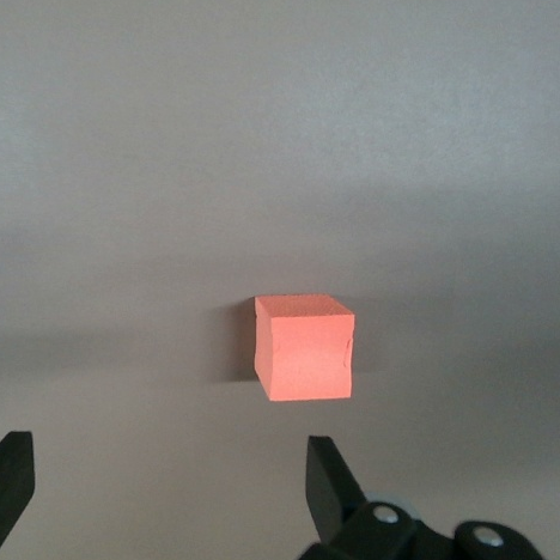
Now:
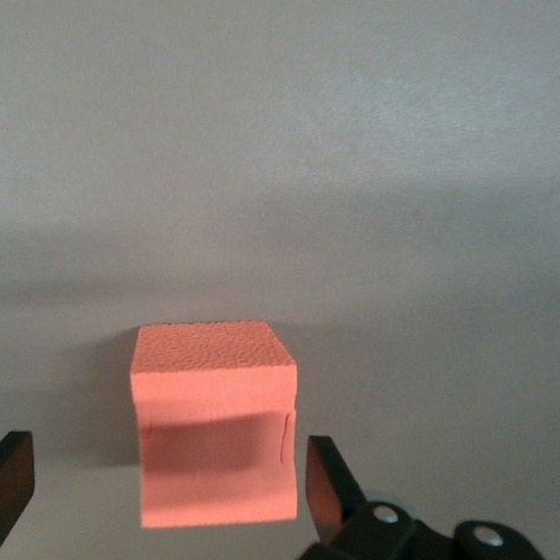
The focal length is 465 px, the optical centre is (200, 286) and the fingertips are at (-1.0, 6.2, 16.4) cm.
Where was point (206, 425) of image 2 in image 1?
[306, 346]
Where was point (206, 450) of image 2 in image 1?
[305, 359]
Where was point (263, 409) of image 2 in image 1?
[335, 338]
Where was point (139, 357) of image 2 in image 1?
[268, 311]
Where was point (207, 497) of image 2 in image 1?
[306, 384]
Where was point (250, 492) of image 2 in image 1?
[328, 382]
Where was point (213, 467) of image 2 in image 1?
[309, 369]
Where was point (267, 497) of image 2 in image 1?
[336, 385]
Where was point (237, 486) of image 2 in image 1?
[321, 379]
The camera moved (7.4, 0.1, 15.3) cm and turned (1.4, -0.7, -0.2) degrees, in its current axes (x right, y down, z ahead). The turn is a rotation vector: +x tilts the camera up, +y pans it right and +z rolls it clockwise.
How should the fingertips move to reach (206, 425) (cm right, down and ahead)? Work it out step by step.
Match in image 1: (306, 346)
Lens distortion: small
Corrected for the turn = (306, 346) rotated by (-1.4, 0.7, 0.2) degrees = (312, 358)
Parallax in x = 312 − 206 = 106 px
Pixels from centre = 312 − 200 = 112 px
Depth = (focal length × move right − pixels from centre × move ahead) / parallax = (465 × 7.4 − 112 × 15.3) / 106 = (3441 − 1713.6) / 106 = 1727.4 / 106 = 16.3 cm
Right of the camera = (x − centre x) × depth / focal length = (206 − 200) × 16.3 / 465 = 0.2 cm
Down from the camera = (y − centre y) × depth / focal length = (425 − 286) × 16.3 / 465 = 4.9 cm
Offset = (right, down, depth) − fingertips = (0.2, 4.9, 16.3) − (-1.0, 6.2, 16.4) = (1.2, -1.3, -0.1) cm
Between the fingers? maybe
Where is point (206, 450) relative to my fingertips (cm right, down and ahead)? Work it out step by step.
Match in image 1: (305, 359)
Lens distortion: small
Corrected for the turn = (305, 359) rotated by (-1.4, 0.7, 0.2) degrees = (311, 371)
Parallax in x = 311 − 206 = 105 px
Pixels from centre = 311 − 200 = 111 px
Depth = (focal length × move right − pixels from centre × move ahead) / parallax = (465 × 7.4 − 111 × 15.3) / 105 = (3441 − 1698.3) / 105 = 1742.7 / 105 = 16.6 cm
Right of the camera = (x − centre x) × depth / focal length = (206 − 200) × 16.6 / 465 = 0.2 cm
Down from the camera = (y − centre y) × depth / focal length = (450 − 286) × 16.6 / 465 = 5.9 cm
Offset = (right, down, depth) − fingertips = (0.2, 5.9, 16.6) − (-1.0, 6.2, 16.4) = (1.2, -0.3, 0.2) cm
Between the fingers? yes
